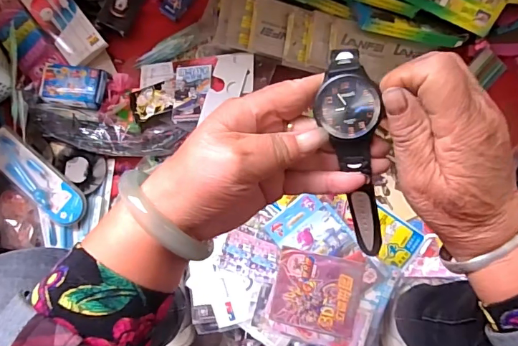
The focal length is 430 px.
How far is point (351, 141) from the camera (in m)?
0.26
